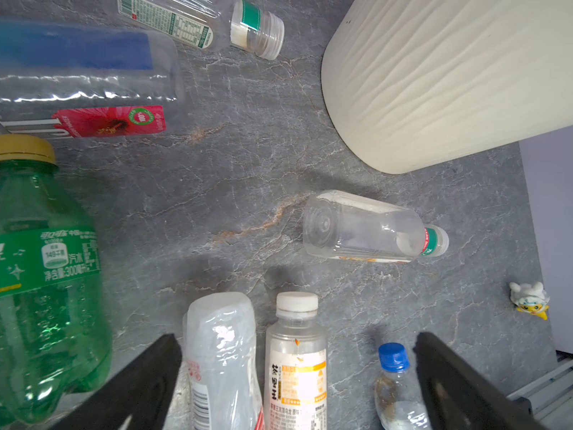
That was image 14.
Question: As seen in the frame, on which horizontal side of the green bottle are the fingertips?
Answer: right

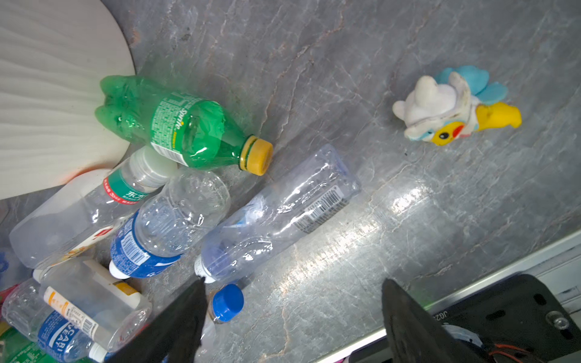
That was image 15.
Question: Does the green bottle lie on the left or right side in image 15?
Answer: left

